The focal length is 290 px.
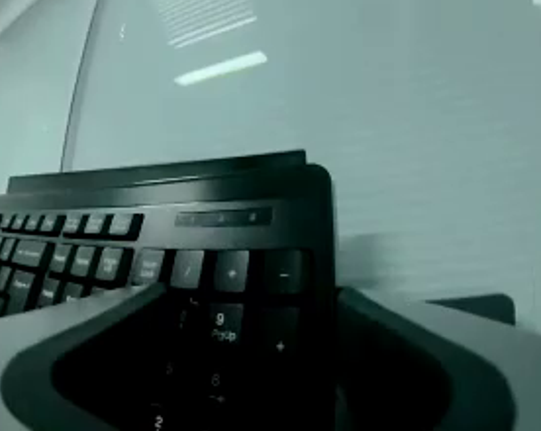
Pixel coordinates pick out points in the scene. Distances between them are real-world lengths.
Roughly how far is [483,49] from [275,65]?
397mm

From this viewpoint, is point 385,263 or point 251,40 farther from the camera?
point 251,40

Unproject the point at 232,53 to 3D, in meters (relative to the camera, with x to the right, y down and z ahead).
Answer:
(-0.085, -0.361, 0.594)

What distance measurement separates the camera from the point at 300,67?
53.1 centimetres

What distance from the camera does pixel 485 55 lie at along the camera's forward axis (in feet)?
1.313

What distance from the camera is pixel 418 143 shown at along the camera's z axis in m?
0.449

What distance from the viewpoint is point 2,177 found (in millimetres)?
995

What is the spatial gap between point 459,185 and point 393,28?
31.2 centimetres

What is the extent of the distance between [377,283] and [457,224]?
154 millimetres

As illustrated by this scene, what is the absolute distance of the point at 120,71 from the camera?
740mm

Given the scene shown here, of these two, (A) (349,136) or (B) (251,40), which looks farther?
(B) (251,40)

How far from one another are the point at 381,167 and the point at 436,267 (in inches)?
7.08

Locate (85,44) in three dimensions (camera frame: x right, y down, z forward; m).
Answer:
(-0.674, -0.591, 0.830)

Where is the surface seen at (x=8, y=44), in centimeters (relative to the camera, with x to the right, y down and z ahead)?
(-166.2, -99.0, 125.6)

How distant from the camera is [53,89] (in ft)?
2.923

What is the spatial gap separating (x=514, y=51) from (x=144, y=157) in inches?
31.47

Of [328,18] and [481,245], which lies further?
[328,18]

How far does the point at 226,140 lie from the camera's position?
58.3cm

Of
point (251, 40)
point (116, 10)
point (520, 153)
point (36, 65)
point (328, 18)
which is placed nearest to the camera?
point (520, 153)

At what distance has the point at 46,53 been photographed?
3.204ft

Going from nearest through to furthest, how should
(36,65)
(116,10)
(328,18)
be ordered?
(328,18) < (116,10) < (36,65)

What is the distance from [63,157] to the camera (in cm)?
79.1

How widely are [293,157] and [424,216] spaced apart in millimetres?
231
